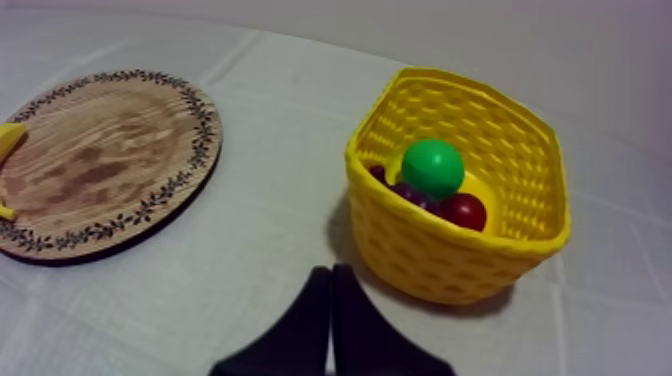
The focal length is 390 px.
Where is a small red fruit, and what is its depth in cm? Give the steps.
Position in the image: (462, 212)
Endpoints: (441, 203), (486, 216)
Span in pixels = √((486 − 441)² + (216 − 203)²) = 47 px
Real span ≈ 4.3 cm
Depth = focal length × real span ÷ span in pixels = 390 × 4.3 ÷ 47 = 35.7 cm
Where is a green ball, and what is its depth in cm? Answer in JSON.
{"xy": [432, 167], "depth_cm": 35.6}
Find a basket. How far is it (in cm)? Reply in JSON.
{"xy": [451, 261], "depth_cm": 25.2}
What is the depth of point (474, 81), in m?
0.381
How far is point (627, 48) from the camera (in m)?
0.519
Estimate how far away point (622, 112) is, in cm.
58.7
